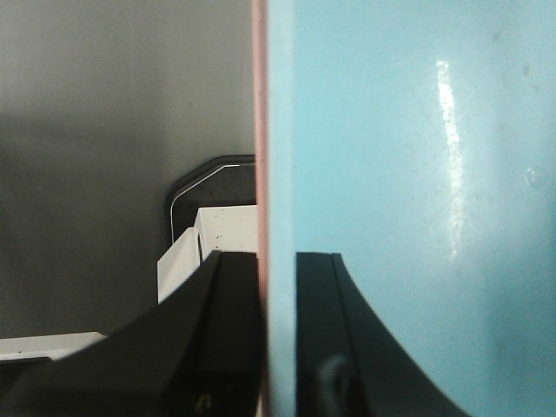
- Tell me the distance from the camera to the spot at 135,88. Report lengths in inches.
= 37.1
- Need depth of the spot at 120,159 from the camera. Report lengths in inches.
= 36.6
- Is the spot at 537,126 nearer to the camera than the spot at 233,107, or the other way round?
= spot at 537,126
- How far into the scene is the spot at 464,206, counting from the camera, in inches?
= 7.7
- Compute the depth of the spot at 524,386 in camera coordinates. Report lengths in inches.
= 8.2
